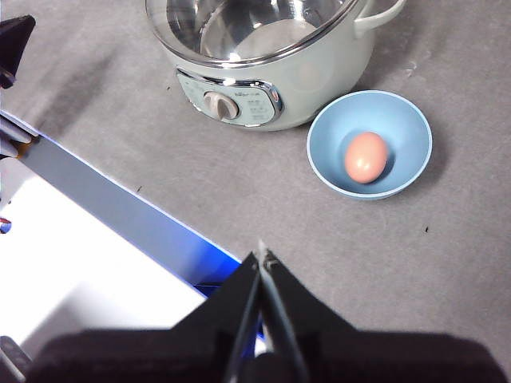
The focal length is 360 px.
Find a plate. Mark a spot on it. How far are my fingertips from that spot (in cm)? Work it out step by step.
Where the fingertips would meet: at (261, 259), depth ≈ 13.4 cm
Plate: at (406, 128), depth ≈ 38.3 cm
Forward = object depth − fingertip depth = 38.3 − 13.4 = 24.9 cm
Right of the fingertips ≈ 15.3 cm
Down from the fingertips ≈ -9.1 cm
Straight-line distance = √(forward² + right² + down²) = √(24.9² + 15.3² + (-9.1)²) = 30.6 cm
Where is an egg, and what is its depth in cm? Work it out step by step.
Pixel: (366, 157)
Edges: (366, 132), (366, 183)
Span in pixels = 183 − 132 = 51 px
Actual span ≈ 5.5 cm
Depth = focal length × actual span ÷ span in pixels = 360 × 5.5 ÷ 51 = 38.8 cm
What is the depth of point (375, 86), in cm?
44.6
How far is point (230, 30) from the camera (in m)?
0.467
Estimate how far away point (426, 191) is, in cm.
38.5
